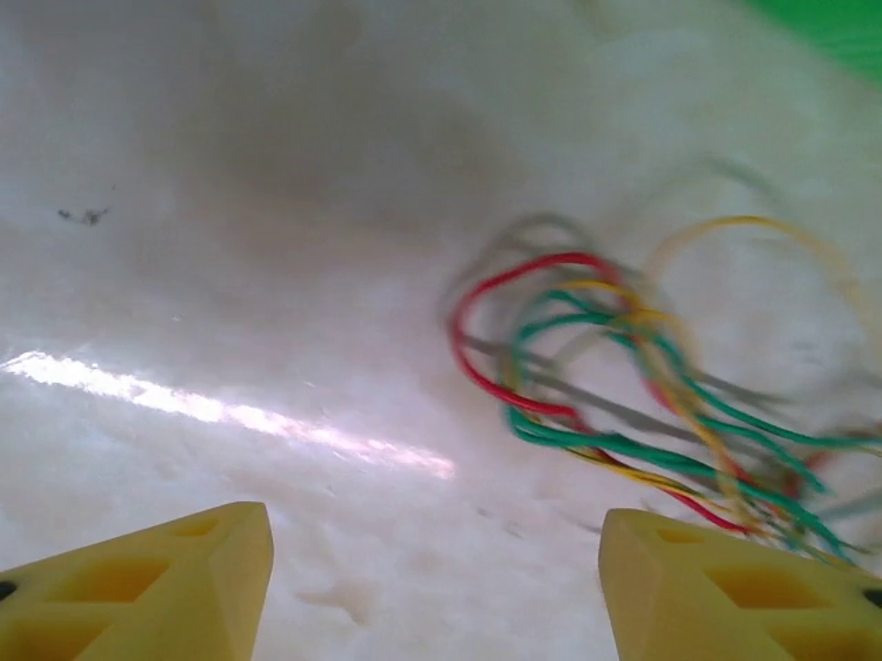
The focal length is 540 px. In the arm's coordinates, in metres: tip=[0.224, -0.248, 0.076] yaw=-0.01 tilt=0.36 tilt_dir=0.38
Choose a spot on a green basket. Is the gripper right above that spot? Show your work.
Green basket: at (844, 26)
Where the gripper would land: (361, 392)
Error right in the picture ≈ 0.145 m
Error up in the picture ≈ 0.098 m
Picture right, in the arm's axes = (cos(yaw), sin(yaw)) = (cos(-0.01), sin(-0.01)) = (1.000, -0.010)
Picture up, in the arm's axes = (-sin(yaw), cos(yaw)) = (0.010, 1.000)
Move = error right × picture right + error up × picture up = 0.145 × (1.000, -0.010) + 0.098 × (0.010, 1.000) = (0.146, 0.097) m
Target = tip + move = (0.224, -0.248) + (0.146, 0.097) = (0.370, -0.151) m
Distance to move = √(0.146² + 0.097²) = 0.175 m
Lined up (within 0.02 m)? 0.175 ≥ 0.02, so no
